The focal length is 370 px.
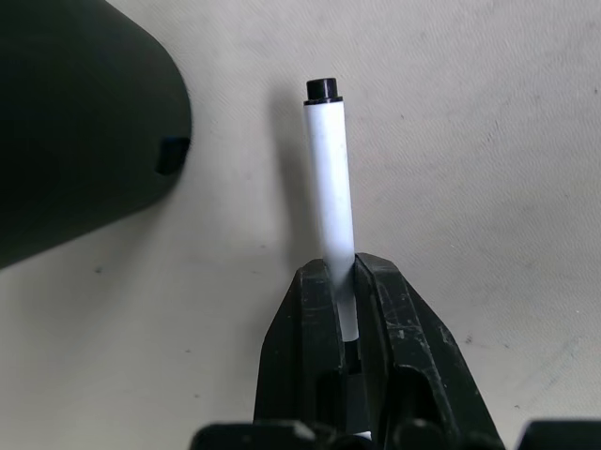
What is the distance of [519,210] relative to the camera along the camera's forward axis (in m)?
0.104

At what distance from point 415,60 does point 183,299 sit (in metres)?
0.100

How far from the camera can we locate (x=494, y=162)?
0.332 ft

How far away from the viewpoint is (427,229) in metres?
0.108

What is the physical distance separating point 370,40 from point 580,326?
0.105 m

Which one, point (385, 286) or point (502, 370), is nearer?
point (385, 286)

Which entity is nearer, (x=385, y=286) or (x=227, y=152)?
(x=385, y=286)

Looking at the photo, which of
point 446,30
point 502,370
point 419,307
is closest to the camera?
point 419,307

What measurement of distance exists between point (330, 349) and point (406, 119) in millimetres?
66

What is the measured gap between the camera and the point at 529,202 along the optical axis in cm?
10.3

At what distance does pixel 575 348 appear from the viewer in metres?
0.114

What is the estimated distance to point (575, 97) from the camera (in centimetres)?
9.5

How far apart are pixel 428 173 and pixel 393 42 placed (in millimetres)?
36

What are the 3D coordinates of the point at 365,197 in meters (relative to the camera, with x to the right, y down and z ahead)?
(0.019, -0.009, 0.107)

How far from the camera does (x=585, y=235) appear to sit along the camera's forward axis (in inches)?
4.09

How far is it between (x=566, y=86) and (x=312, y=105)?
0.219ft

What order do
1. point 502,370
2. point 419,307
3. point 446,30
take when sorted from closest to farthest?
point 419,307, point 446,30, point 502,370

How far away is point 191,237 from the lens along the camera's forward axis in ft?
0.383

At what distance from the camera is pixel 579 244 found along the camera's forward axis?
10.5 cm

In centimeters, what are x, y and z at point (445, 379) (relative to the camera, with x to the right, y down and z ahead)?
(2.4, 2.5, 6.0)

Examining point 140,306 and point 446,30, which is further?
point 140,306

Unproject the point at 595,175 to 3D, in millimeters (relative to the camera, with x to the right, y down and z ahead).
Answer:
(80, -14, 99)

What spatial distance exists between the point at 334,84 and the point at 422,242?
0.171 feet
